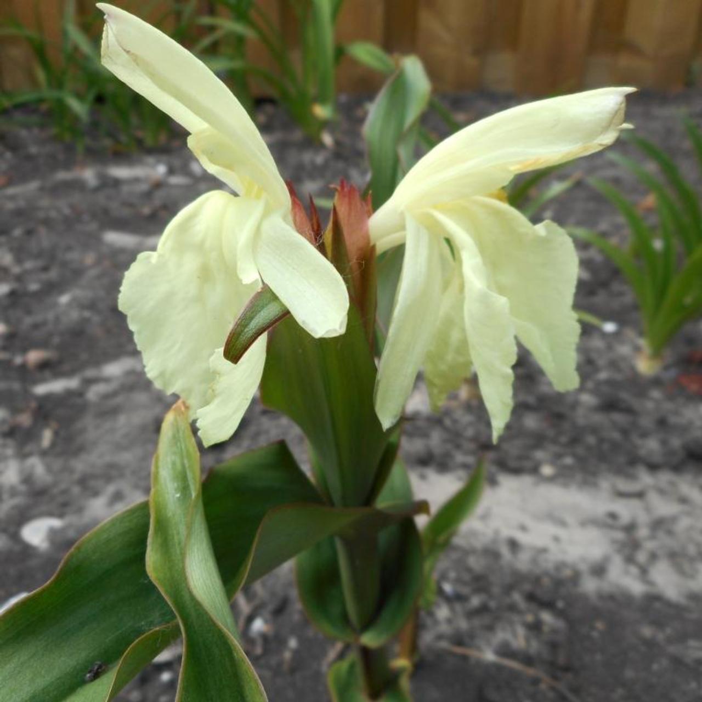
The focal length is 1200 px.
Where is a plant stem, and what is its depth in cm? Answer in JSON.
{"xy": [364, 604], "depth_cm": 29.2}
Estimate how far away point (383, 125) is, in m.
0.311
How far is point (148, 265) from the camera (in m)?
0.216
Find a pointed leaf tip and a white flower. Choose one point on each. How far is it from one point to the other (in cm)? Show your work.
Pointed leaf tip: at (254, 323), depth ~ 19.9 cm
White flower: at (213, 238), depth ~ 21.5 cm
Difference in the image plane ~ 1.8 cm
Depth difference = 21.5 - 19.9 = 1.6 cm
Total distance = sqrt(difference in the image plane**2 + depth difference**2) = sqrt(1.8**2 + 1.6**2) = 2.4 cm
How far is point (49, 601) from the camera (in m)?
0.227
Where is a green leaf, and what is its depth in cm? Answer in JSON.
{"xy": [330, 403], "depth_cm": 23.9}
